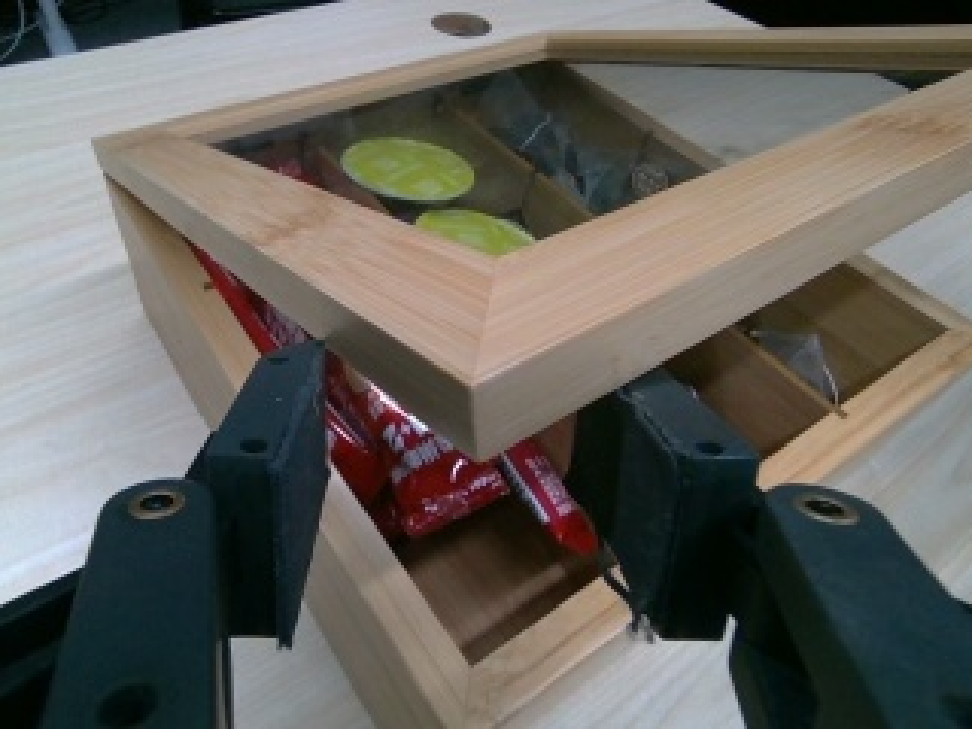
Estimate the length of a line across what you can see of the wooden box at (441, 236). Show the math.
True size: about 29.0 cm
Edges: (113, 203), (908, 285)
Size in the image = sqrt((908 - 113)^2 + (285 - 203)^2) = 799 px
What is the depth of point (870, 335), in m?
0.24
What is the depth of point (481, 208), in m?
0.25
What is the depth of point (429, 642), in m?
0.14
